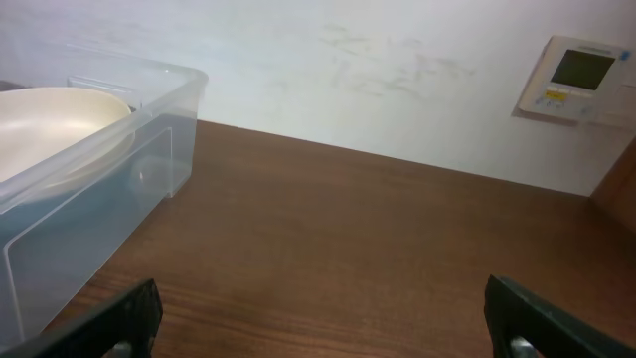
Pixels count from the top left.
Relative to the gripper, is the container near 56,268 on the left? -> Yes
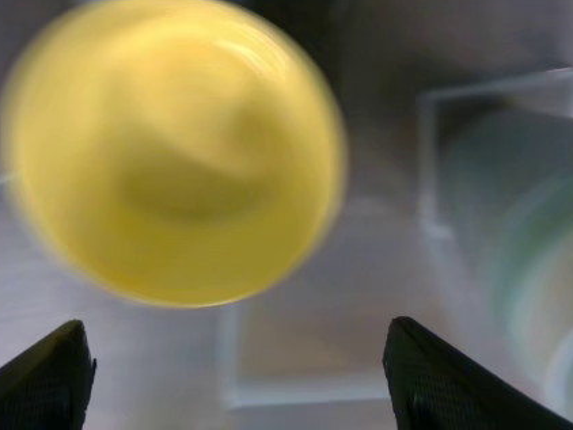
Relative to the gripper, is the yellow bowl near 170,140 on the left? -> Yes
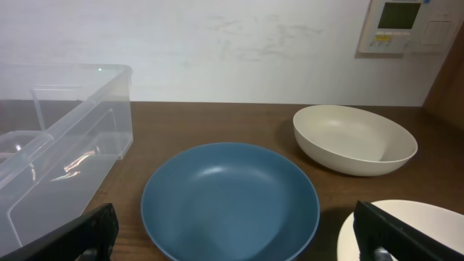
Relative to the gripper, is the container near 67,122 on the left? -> Yes
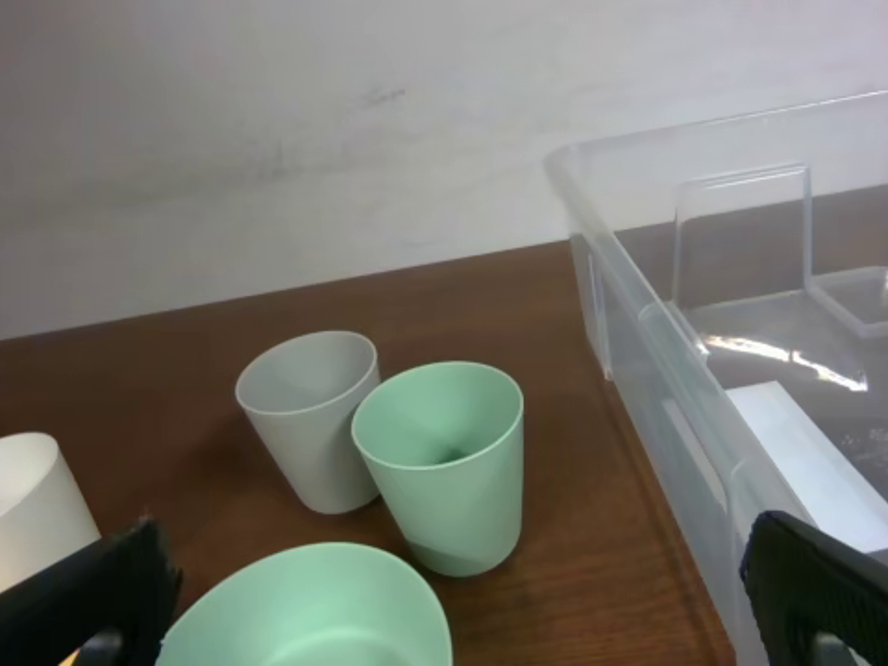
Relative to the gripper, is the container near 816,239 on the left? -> No
